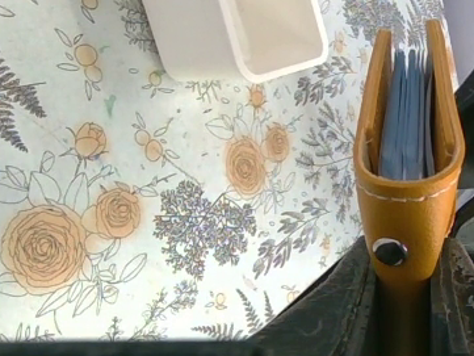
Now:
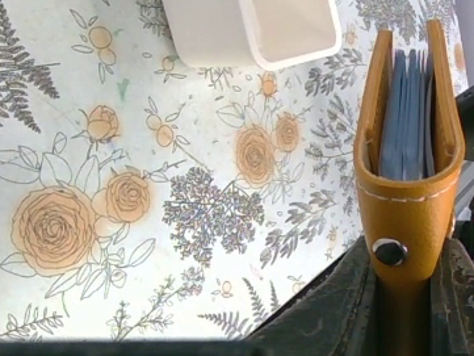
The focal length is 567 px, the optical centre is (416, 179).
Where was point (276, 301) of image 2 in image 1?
[271, 311]
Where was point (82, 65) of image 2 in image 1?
[68, 83]
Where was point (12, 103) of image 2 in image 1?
out of view
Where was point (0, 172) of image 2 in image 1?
out of view
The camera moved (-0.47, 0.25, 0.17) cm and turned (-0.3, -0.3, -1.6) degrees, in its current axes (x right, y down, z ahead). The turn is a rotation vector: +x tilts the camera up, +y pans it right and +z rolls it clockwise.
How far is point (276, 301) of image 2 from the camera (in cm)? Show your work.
Same point in image 1: (271, 311)
Lens distortion: small
With the camera's turn undone = (271, 311) rotated by (0.3, 0.3, 1.6) degrees = (271, 304)
Shift in x = 271 − 276 = -5 px, too small to triangulate
Depth ≈ 39.8 cm
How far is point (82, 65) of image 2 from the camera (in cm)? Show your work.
Same point in image 1: (68, 83)
Lens distortion: small
With the camera's turn undone = (68, 83) rotated by (0.3, 0.3, 1.6) degrees = (75, 71)
Shift in x = 75 − 82 = -7 px, too small to triangulate
Depth ≈ 27.4 cm
